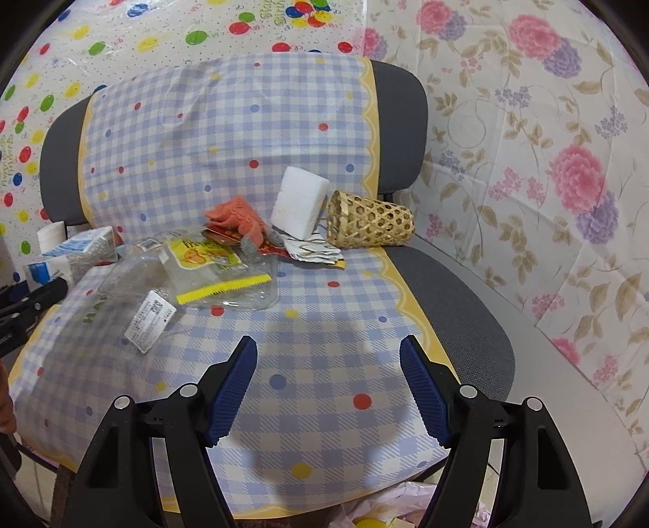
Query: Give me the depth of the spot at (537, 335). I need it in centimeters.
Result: 34.3
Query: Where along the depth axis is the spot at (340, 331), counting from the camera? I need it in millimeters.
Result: 256
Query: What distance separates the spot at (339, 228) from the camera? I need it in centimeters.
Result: 36.1
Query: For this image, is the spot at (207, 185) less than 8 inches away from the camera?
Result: No
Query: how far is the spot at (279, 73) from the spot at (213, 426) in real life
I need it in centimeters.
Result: 46.6
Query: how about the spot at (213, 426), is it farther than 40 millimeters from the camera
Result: Yes
